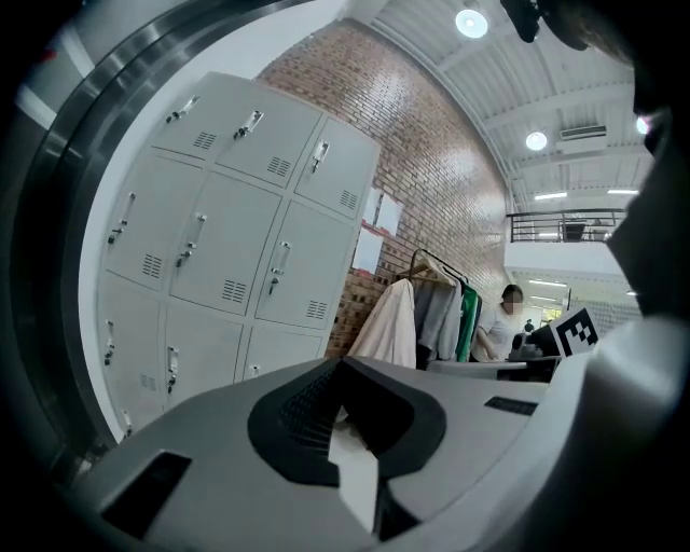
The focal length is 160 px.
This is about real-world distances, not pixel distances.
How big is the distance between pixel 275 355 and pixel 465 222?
2593 millimetres

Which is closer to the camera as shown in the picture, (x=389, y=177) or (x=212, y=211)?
(x=212, y=211)

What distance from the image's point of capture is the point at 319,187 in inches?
22.03

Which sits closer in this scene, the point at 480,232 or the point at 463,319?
the point at 463,319

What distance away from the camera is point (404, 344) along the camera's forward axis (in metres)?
0.865

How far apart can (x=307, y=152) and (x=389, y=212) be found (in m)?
0.889

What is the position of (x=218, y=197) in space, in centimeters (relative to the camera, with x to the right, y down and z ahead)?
(-38.7, -22.8, 41.2)

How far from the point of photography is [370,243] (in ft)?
3.877

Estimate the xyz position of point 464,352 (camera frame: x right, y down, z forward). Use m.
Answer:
(1.010, 0.675, 1.071)

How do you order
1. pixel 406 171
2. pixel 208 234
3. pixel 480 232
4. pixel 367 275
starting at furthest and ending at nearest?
pixel 480 232 > pixel 406 171 > pixel 367 275 > pixel 208 234

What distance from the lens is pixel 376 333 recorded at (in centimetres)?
93.0

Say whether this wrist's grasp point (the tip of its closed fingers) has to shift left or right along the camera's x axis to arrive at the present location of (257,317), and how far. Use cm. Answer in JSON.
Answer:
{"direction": "left", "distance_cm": 28.6}

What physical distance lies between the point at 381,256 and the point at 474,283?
6.762 ft

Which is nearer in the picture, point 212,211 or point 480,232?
point 212,211

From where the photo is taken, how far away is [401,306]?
94.7 centimetres

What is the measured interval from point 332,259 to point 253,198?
34.2 cm

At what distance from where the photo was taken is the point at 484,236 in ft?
7.603

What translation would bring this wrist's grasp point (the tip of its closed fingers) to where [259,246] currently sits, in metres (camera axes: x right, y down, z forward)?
(-0.271, -0.131, 0.373)

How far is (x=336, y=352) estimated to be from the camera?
3.659ft

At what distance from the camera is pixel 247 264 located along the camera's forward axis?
18.48 inches

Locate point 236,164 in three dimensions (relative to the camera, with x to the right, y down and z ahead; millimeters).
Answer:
(-347, -351, 424)

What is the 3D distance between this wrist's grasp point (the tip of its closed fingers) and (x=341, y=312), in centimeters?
102.8

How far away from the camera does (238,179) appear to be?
0.434 metres

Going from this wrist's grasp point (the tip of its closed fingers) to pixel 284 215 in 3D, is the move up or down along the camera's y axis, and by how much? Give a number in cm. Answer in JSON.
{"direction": "up", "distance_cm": 23.9}

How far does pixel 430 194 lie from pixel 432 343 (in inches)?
56.84

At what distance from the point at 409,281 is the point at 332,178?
0.797 meters

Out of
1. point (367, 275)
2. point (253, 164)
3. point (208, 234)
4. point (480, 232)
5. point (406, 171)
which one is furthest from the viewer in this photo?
point (480, 232)
